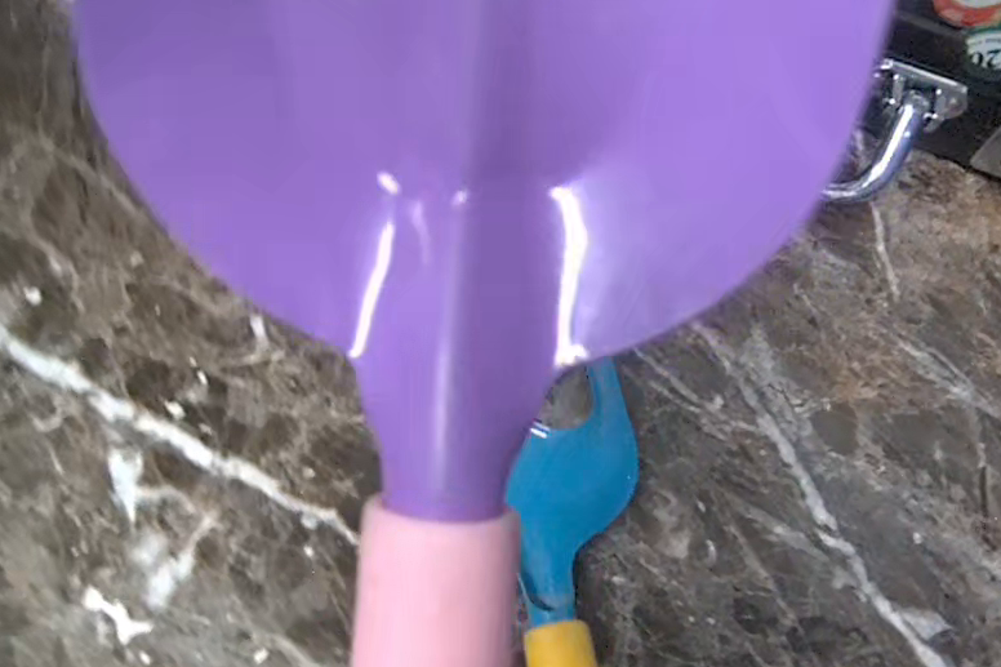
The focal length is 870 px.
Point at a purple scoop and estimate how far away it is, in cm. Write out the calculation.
Location: (510, 115)
Opposite edges: (93, 104), (876, 52)
Size in the image = √((876 - 93)² + (104 - 52)²) = 785 px
Actual size ≈ 7.4 cm
Depth = focal length · actual size / size in the image = 870 · 7.4 / 785 = 8.2 cm
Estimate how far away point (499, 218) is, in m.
0.09
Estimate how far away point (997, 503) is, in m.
0.27
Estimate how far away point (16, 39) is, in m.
0.29
